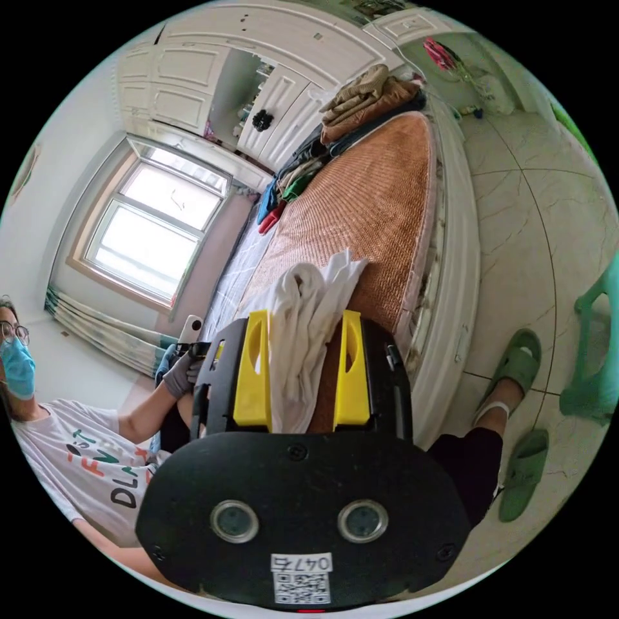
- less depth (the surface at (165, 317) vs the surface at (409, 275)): The surface at (409, 275).
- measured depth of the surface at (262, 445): 0.046 metres.
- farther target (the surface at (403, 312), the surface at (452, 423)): The surface at (452, 423).
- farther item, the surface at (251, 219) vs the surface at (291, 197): The surface at (251, 219).
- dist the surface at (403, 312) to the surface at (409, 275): 0.038 metres.
